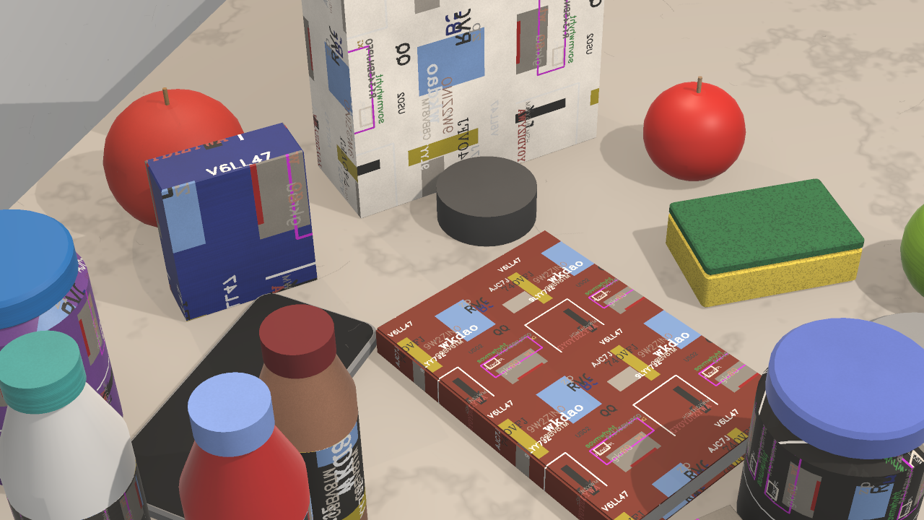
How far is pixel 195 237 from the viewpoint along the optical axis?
2.307 ft

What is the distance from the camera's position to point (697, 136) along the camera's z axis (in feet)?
2.580

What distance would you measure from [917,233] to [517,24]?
246 millimetres

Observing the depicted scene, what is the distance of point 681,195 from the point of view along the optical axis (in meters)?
0.814

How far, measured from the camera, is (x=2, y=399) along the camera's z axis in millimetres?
601

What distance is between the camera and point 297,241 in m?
0.736

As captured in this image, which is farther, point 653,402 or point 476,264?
point 476,264

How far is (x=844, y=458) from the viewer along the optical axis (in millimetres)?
546

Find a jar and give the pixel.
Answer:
[837, 427]

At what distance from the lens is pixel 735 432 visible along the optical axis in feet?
2.117

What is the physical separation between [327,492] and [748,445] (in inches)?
7.20

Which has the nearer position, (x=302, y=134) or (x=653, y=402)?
(x=653, y=402)

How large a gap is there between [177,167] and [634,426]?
261 millimetres

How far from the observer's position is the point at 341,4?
2.340 feet

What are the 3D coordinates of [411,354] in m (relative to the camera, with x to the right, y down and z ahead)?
(-0.026, 0.047, 0.689)

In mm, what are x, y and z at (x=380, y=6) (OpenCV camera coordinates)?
(-43, -133, 721)

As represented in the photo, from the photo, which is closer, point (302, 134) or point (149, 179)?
point (149, 179)

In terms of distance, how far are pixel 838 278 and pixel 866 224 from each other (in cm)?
6.0
